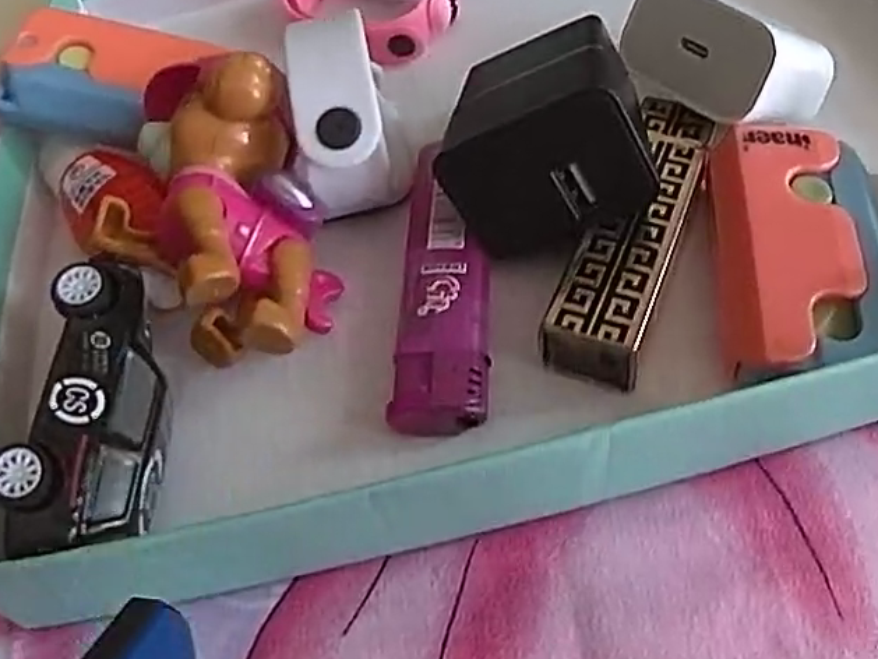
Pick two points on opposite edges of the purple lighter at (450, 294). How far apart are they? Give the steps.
Real size ≈ 1.9 cm
Edge pixels: (402, 289), (488, 299)
Apparent size = √((488 − 402)² + (299 − 289)²) = 87 px
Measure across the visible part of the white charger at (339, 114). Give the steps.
Real size ≈ 2.1 cm
Edge pixels: (294, 127), (388, 101)
Apparent size = √((388 − 294)² + (127 − 101)²) = 98 px
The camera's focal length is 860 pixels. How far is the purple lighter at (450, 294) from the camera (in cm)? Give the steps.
Distance from the camera = focal length × real size / apparent size = 860 × 1.9 / 87 = 18.8 cm
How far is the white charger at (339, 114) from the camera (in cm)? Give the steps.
Distance from the camera = focal length × real size / apparent size = 860 × 2.1 / 98 = 18.4 cm
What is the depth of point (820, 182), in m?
0.189
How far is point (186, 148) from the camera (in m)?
0.175
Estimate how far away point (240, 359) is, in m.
0.186
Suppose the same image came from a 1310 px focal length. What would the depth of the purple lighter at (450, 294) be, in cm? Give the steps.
Distance from the camera = focal length × real size / apparent size = 1310 × 1.9 / 87 = 28.6 cm
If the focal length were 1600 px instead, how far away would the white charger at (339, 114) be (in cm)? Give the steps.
Distance from the camera = focal length × real size / apparent size = 1600 × 2.1 / 98 = 34.3 cm
